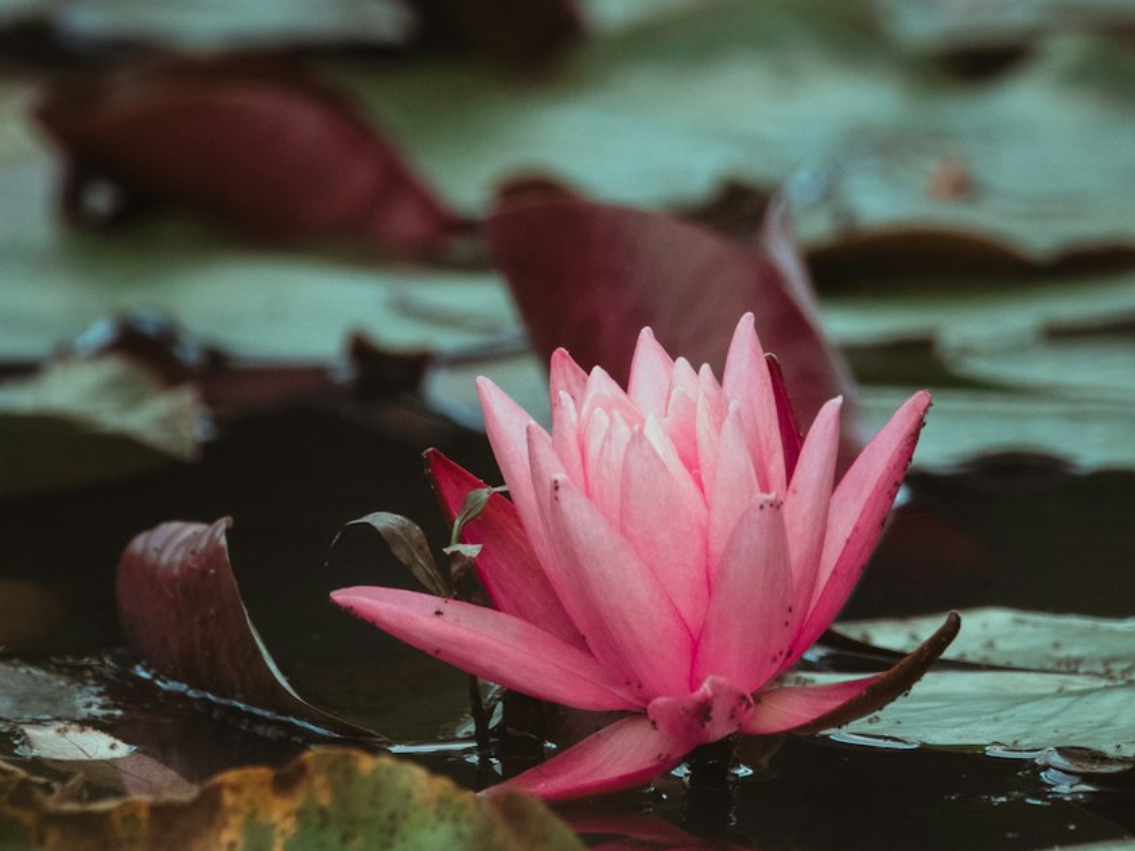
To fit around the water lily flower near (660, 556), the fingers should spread 11.1cm.
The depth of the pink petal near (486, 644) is 71.7cm.
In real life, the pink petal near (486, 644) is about 6.4cm long.
